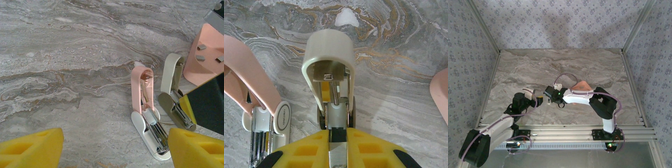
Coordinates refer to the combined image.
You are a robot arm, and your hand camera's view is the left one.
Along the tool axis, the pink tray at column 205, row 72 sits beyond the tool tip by 14 cm.
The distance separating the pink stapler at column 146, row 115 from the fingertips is 9 cm.
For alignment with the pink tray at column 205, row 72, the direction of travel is right.
